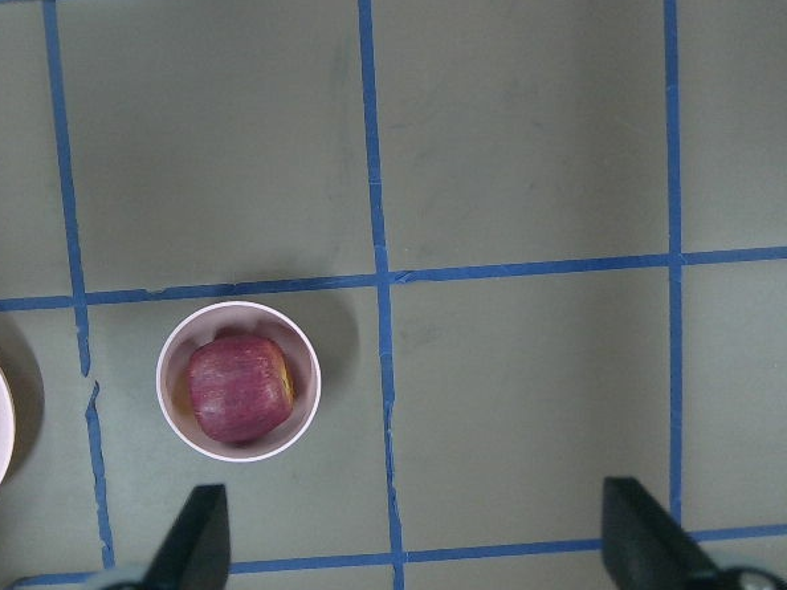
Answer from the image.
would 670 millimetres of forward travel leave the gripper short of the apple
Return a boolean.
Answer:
False
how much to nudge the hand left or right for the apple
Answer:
Left by 104 millimetres.
